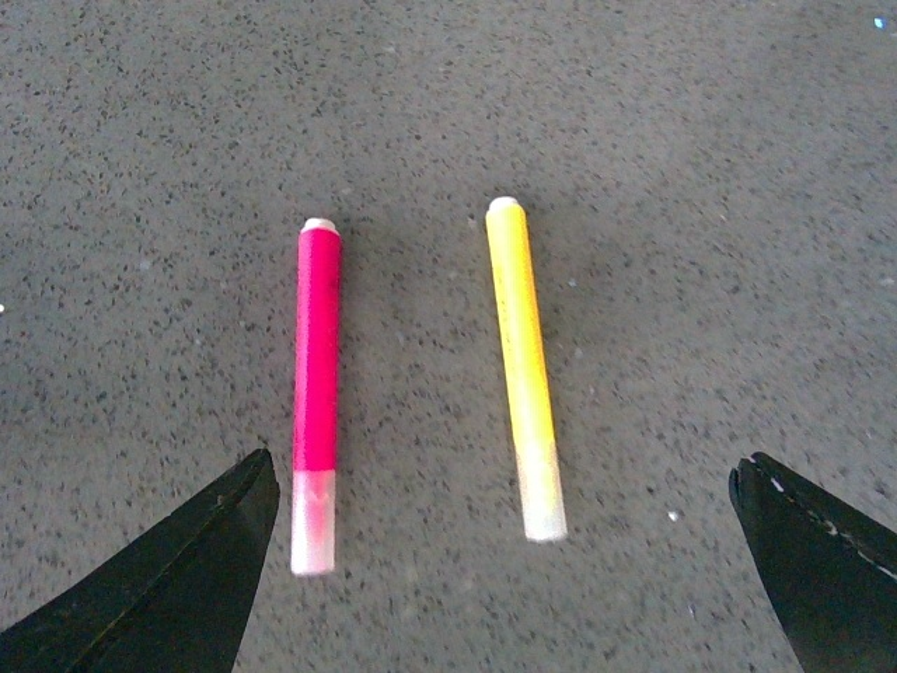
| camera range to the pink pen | 0.211 m |
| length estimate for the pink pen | 0.131 m |
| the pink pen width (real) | 0.015 m |
